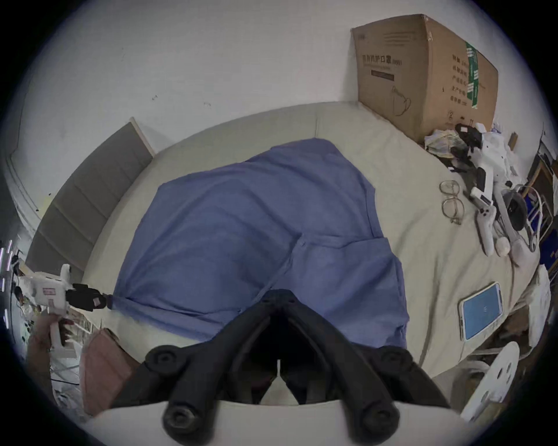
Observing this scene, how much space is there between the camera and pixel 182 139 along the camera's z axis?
0.946m

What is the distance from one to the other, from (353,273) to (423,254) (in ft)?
0.453

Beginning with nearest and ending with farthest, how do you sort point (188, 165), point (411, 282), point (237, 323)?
point (237, 323) < point (411, 282) < point (188, 165)

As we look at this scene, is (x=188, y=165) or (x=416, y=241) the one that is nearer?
(x=416, y=241)

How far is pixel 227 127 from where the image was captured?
79.1 centimetres

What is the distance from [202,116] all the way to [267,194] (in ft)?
3.007

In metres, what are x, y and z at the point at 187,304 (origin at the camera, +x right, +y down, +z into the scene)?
(-0.159, 0.141, 0.236)

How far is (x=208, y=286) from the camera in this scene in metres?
0.251

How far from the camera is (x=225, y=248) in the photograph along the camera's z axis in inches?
11.45

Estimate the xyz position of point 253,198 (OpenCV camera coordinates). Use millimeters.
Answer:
(-56, -55, 356)

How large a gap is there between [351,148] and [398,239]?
1.001ft

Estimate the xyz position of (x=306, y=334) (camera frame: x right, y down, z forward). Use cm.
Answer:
(1.2, 5.0, 6.4)

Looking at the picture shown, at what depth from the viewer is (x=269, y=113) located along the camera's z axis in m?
0.785

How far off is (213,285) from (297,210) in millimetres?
202

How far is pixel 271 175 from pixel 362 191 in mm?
213

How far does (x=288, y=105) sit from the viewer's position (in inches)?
32.41

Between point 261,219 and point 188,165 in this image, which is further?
point 188,165

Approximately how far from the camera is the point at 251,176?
1.333 feet

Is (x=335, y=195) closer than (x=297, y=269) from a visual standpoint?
No

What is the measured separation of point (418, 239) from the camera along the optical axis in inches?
8.83

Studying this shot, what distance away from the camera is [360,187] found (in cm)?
32.0

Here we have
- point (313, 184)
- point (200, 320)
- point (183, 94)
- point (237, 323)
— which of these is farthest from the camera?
point (183, 94)

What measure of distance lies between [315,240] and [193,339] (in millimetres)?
264
